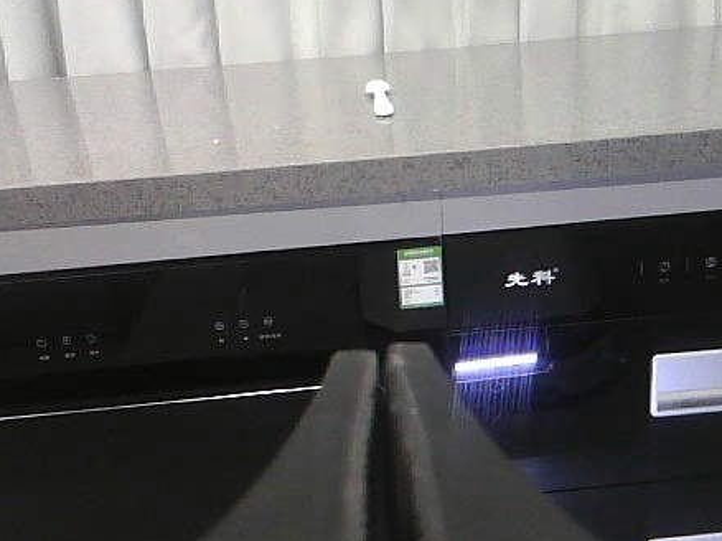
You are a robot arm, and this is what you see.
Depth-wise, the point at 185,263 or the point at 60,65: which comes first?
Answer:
The point at 185,263
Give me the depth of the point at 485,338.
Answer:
33.8 in
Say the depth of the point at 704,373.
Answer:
34.9 in
